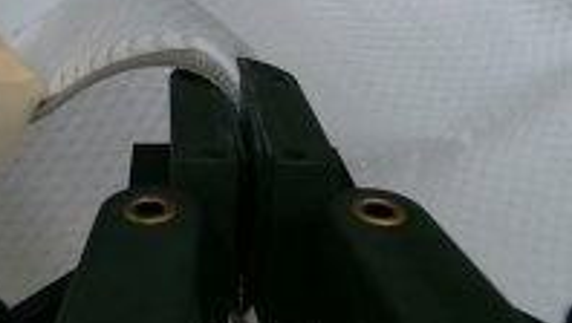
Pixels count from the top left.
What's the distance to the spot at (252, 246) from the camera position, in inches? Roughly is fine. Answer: 3 in
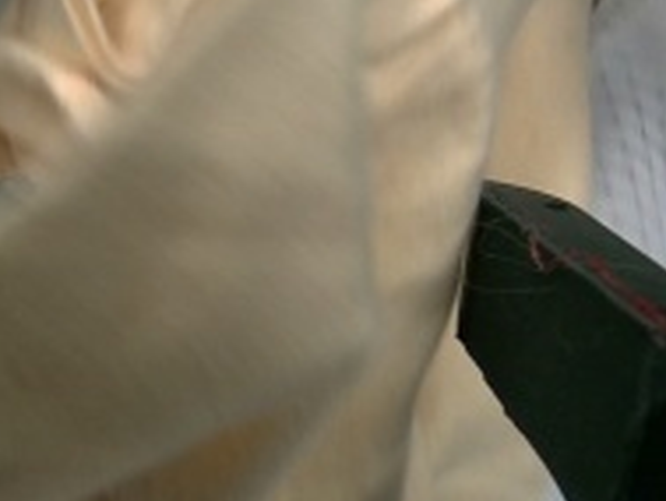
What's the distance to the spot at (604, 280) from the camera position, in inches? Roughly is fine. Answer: 3 in
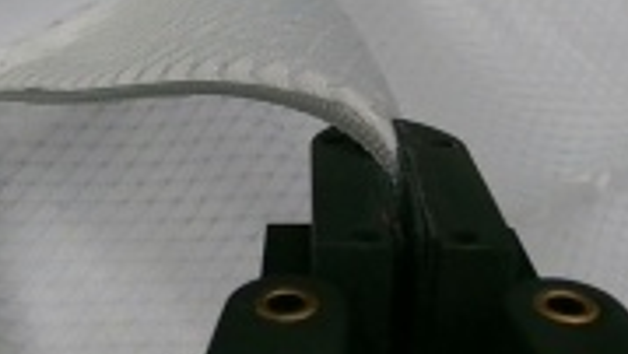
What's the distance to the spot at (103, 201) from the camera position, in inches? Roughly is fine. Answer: 9 in
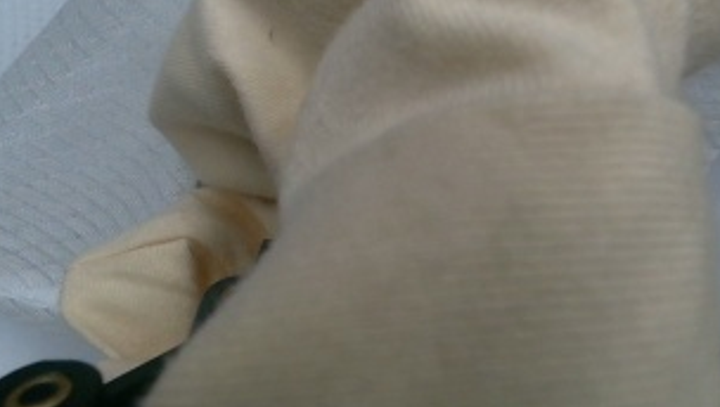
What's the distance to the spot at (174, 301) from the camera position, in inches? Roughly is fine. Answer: 5 in
